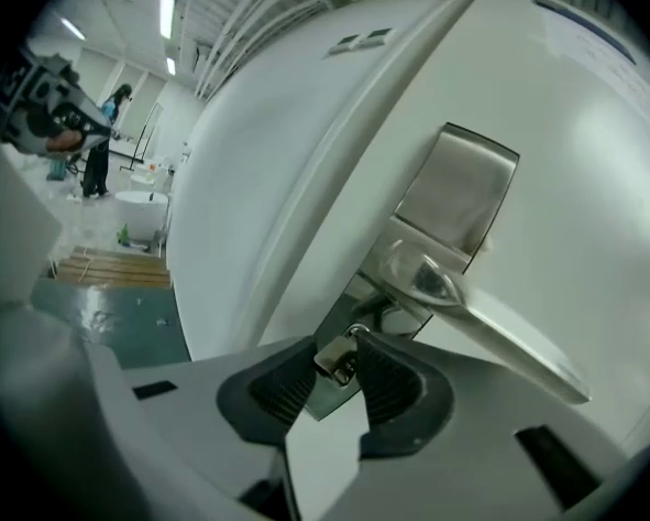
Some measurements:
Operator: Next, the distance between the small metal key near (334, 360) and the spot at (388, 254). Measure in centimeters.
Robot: 8.5
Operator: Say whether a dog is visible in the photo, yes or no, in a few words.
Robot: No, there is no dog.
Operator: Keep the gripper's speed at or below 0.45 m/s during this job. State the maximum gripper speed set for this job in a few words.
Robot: 0.45 m/s
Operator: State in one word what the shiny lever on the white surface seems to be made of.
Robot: Metal
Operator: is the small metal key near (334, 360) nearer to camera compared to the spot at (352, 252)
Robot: Yes
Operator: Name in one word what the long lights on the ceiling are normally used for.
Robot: Illumination
